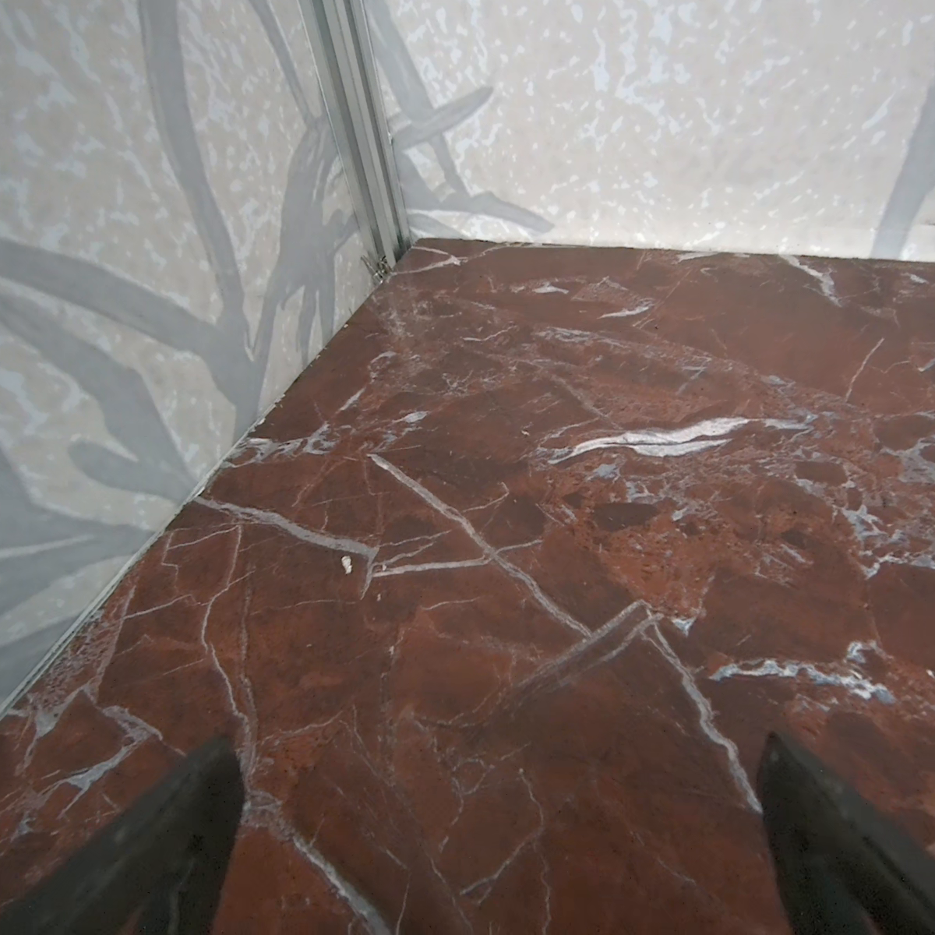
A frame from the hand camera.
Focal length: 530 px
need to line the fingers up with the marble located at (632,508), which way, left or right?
Should be right.
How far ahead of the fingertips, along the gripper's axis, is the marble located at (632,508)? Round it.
14cm or so.
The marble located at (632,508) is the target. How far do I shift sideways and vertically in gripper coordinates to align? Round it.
Shift 6cm to the right and 3cm down.
